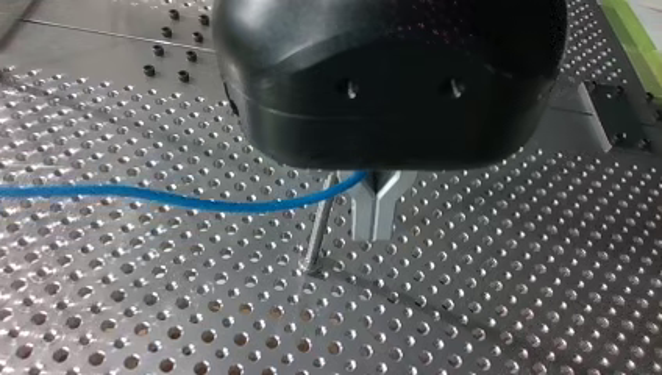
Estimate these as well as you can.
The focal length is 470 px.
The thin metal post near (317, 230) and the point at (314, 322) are 6.2 centimetres apart.
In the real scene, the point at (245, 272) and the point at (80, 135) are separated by 18.0 centimetres, point to point.
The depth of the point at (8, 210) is 32.3 centimetres.
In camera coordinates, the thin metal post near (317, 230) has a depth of 30.2 centimetres.
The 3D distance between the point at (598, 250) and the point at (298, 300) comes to 25.2 centimetres.
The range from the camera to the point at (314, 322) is 31.2 centimetres.
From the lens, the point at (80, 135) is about 37.7 centimetres away.
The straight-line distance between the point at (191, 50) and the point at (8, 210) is 21.7 centimetres.
